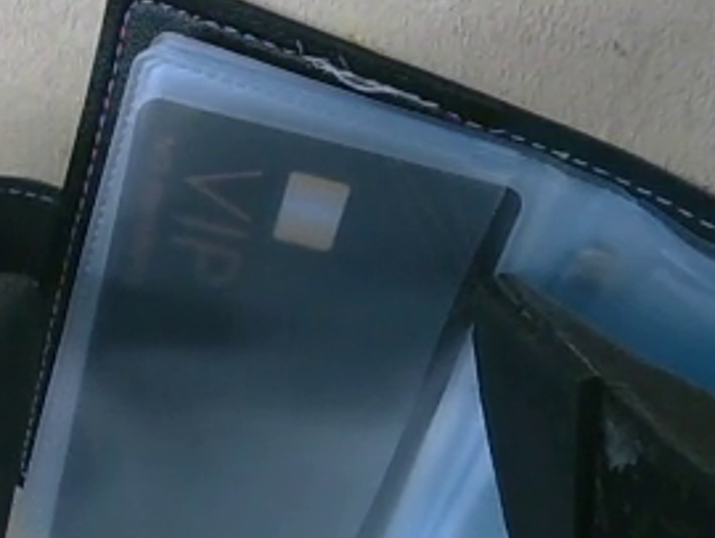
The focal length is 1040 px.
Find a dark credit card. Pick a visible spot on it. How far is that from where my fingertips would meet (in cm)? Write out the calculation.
Where the fingertips would meet: pixel (255, 300), depth ≈ 15.0 cm
Dark credit card: pixel (274, 348), depth ≈ 15.5 cm
Forward = object depth - fingertip depth = 15.5 - 15.0 = 0.5 cm
Right of the fingertips ≈ 0.3 cm
Down from the fingertips ≈ 0.8 cm
Straight-line distance = sqrt(forward^2 + right^2 + down^2) = sqrt(0.5^2 + 0.3^2 + 0.8^2) = 1.0 cm
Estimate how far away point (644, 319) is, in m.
0.14
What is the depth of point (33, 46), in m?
0.16
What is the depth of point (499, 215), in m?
0.14
